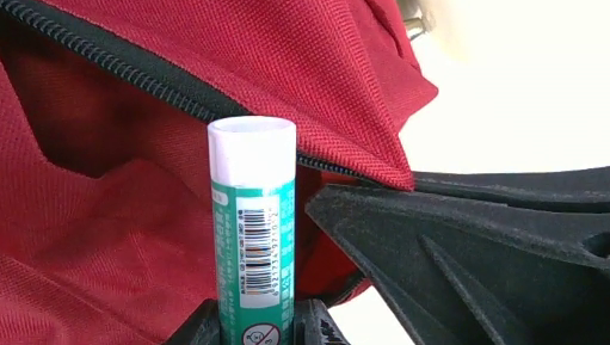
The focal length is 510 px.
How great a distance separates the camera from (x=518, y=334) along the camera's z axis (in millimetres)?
135

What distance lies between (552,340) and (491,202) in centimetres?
4.0

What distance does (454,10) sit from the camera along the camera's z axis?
46.4cm

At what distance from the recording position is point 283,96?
0.459 feet

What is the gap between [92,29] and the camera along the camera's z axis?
120 millimetres

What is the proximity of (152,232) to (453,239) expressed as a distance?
4.60 inches

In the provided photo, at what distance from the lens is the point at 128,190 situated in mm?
184

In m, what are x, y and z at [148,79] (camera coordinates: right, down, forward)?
(-0.036, -0.021, 0.120)

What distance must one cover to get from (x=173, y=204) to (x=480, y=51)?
0.379 metres

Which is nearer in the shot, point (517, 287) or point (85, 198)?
point (517, 287)

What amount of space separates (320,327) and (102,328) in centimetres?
13.0

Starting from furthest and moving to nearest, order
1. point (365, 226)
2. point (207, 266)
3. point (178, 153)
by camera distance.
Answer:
1. point (207, 266)
2. point (178, 153)
3. point (365, 226)

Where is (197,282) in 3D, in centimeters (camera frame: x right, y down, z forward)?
(-4.8, 4.9, 22.5)

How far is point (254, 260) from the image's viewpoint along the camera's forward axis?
113mm

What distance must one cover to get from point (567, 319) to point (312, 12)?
0.333 feet

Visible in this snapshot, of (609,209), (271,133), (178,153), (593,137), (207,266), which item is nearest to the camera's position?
(271,133)

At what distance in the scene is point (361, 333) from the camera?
50.2 cm

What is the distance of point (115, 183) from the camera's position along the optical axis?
17.8 centimetres

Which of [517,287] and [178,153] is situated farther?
[178,153]

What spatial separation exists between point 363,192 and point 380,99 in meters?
0.026

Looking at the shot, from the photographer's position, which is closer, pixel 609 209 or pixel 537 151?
pixel 609 209

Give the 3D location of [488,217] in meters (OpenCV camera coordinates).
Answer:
(0.047, 0.012, 0.132)

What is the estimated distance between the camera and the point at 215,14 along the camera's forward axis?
13.7 cm
